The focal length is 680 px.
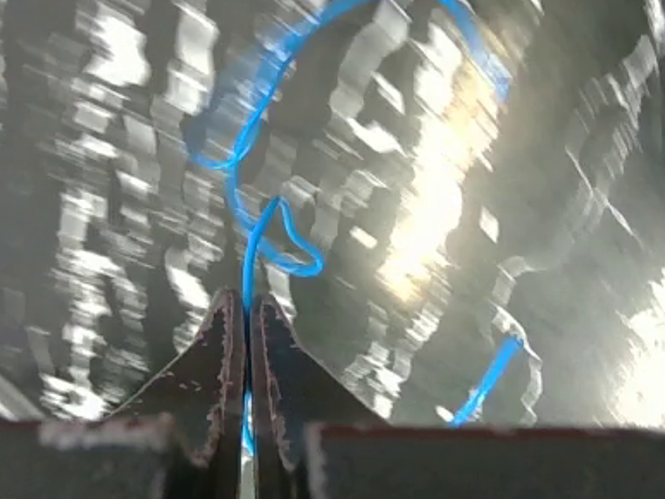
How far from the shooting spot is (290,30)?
1.025 feet

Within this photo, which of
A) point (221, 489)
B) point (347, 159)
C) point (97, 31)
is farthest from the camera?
point (97, 31)

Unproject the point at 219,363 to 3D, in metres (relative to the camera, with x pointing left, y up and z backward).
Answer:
(0.017, -0.017, -0.100)

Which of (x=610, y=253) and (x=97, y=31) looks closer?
(x=610, y=253)

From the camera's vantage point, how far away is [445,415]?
330mm

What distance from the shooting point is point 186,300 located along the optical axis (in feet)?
1.303

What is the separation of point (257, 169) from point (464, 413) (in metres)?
0.154

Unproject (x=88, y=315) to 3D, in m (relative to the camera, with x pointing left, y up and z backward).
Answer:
(0.168, -0.046, -0.451)

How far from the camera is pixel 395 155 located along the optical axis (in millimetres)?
305

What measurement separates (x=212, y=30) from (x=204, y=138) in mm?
57

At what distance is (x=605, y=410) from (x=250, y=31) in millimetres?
231

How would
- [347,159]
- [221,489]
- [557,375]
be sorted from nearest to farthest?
[221,489], [557,375], [347,159]

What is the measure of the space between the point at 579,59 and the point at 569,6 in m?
0.020

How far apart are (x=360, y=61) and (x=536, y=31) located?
0.075m

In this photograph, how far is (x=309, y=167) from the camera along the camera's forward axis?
0.329 m

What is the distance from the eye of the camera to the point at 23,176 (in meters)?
0.448

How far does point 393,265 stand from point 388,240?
1.3cm

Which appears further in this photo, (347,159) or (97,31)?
(97,31)

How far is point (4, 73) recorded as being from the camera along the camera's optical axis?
0.427 metres

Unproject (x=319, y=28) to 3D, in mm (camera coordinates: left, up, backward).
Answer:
(6, 101, -304)

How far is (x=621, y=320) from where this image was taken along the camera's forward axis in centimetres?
27.7

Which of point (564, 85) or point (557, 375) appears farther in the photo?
point (557, 375)

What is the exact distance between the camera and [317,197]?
331 mm
